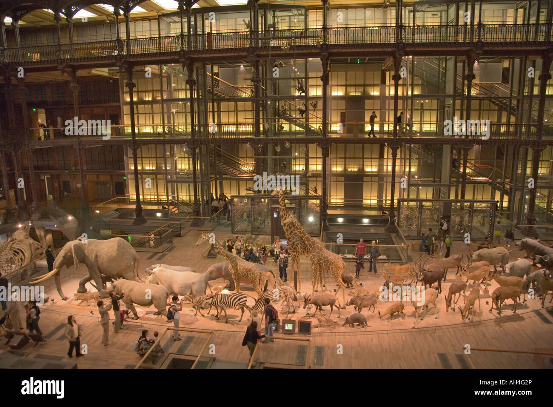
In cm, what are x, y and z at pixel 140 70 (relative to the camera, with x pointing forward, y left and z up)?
(2730, 844, 823)

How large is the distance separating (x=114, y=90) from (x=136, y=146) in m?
8.93

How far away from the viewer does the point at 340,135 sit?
24781 millimetres

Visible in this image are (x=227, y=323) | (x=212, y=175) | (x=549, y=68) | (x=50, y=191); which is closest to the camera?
(x=227, y=323)

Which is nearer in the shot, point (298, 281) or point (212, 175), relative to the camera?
point (298, 281)

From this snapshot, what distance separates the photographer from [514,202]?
24344 mm

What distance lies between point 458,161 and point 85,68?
2108cm

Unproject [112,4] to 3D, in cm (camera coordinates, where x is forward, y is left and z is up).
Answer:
(2345, 870, 1060)

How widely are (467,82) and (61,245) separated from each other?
81.7ft

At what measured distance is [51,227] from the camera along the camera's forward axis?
81.7 ft

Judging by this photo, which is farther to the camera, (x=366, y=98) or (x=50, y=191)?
(x=50, y=191)

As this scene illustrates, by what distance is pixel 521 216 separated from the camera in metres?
23.8

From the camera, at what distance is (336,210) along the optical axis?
2612 centimetres

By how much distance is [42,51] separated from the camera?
84.2 ft

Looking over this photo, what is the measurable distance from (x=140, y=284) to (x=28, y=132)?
1812cm

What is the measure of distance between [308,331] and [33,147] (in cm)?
2186

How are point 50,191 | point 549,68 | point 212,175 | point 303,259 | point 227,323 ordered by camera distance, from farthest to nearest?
point 50,191 → point 212,175 → point 549,68 → point 303,259 → point 227,323

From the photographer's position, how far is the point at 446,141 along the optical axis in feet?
73.4

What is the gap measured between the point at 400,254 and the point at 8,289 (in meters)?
14.8

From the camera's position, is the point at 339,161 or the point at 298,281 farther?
the point at 339,161

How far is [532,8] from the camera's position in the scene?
23.5 metres

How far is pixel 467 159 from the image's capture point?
83.7ft

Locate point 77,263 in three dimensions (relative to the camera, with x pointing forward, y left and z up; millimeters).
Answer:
(15484, 6984, -2099)
